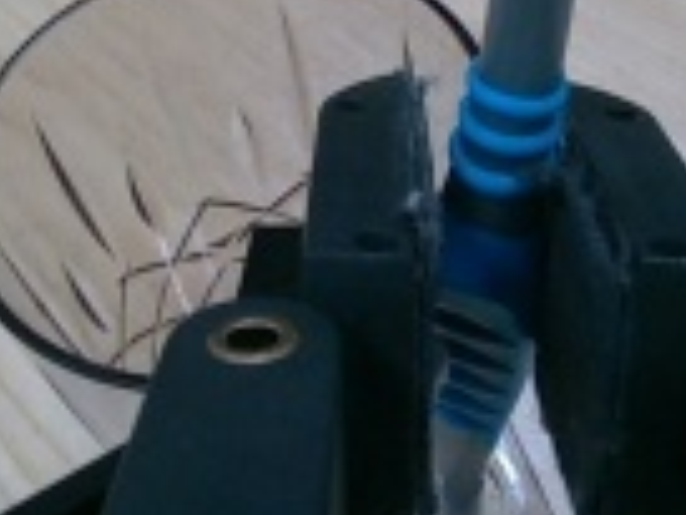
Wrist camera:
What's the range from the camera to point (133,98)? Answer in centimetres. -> 18.7
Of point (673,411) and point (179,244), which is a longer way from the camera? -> point (179,244)
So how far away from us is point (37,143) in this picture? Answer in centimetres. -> 17.3
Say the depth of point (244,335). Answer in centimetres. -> 7.6
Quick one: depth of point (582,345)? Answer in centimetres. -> 8.6
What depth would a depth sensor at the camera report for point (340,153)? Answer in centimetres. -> 9.3
